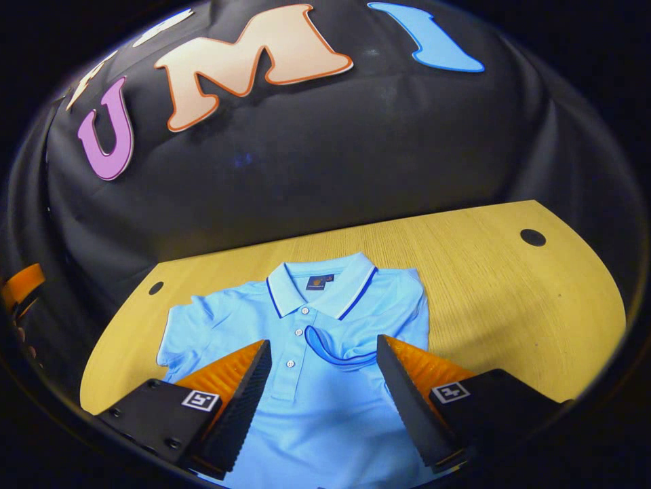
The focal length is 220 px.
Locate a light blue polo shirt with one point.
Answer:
[321, 413]

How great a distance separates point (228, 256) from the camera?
1.501ft

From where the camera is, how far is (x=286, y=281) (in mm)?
336

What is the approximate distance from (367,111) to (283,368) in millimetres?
420

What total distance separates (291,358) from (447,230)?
0.34m

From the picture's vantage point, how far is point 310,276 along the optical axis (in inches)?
13.61

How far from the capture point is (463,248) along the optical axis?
0.30 m

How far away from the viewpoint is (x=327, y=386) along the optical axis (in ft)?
0.58

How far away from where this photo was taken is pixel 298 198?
389 mm

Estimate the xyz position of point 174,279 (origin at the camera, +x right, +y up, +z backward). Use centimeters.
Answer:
(-36.5, -9.4, -42.5)

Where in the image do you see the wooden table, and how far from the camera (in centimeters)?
(498, 305), 19.3 centimeters

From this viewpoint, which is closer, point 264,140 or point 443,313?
point 443,313

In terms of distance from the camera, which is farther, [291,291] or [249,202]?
[249,202]

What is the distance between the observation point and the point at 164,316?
0.32 metres

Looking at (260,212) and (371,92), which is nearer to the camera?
(371,92)

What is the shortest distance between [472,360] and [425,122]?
1.274 ft

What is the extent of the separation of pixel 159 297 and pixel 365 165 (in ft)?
1.76

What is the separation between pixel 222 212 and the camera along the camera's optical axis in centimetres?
40.8

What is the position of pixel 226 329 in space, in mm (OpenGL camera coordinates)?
(-148, -144, -277)
